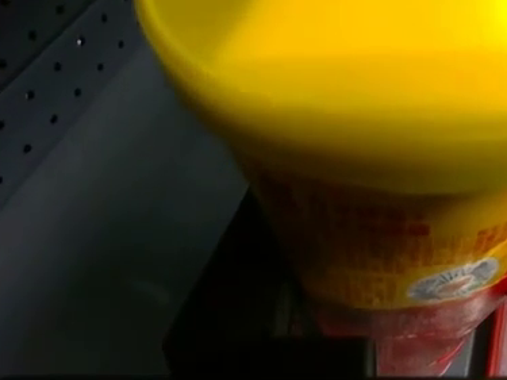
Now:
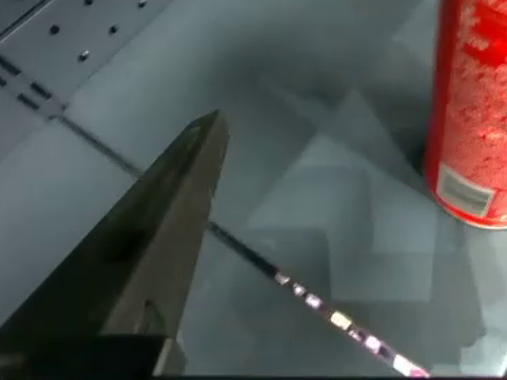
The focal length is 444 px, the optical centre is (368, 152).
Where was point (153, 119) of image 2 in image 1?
out of view
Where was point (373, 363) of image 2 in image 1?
out of view
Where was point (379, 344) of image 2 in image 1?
out of view
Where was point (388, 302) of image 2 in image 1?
out of view
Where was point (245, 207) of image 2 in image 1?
out of view
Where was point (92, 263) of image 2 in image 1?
on the gripper
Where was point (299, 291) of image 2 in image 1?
out of view
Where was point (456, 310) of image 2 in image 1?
out of view
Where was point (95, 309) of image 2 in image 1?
on the gripper
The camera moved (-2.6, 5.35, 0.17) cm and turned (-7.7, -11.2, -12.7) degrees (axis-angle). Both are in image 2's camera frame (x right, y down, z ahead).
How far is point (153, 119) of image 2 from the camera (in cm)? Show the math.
Same point in image 1: out of view, so can't triangulate
Estimated depth ≈ 27.3 cm
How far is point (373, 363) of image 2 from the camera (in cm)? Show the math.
Same point in image 1: out of view, so can't triangulate
Estimated depth ≈ 19.7 cm
